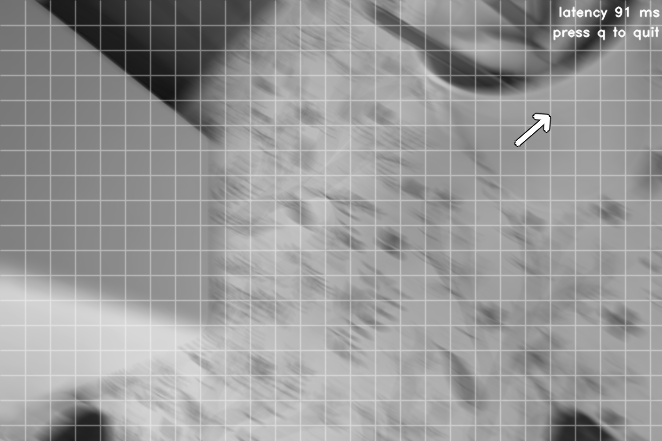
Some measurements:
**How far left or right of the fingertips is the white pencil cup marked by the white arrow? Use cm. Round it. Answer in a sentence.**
Measured left/right from the fingertips, the white pencil cup marked by the white arrow sits 9 cm right.

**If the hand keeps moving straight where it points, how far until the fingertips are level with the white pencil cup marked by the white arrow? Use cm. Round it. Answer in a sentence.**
The forward offset of the white pencil cup marked by the white arrow from the gripper's fingertips along the gripper's pointing direction is 12 cm.

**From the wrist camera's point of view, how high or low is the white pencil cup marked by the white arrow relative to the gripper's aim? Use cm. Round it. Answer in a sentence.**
To bring the jaws onto the white pencil cup marked by the white arrow vertically in the wrist view, the gripper should travel 2 cm up.

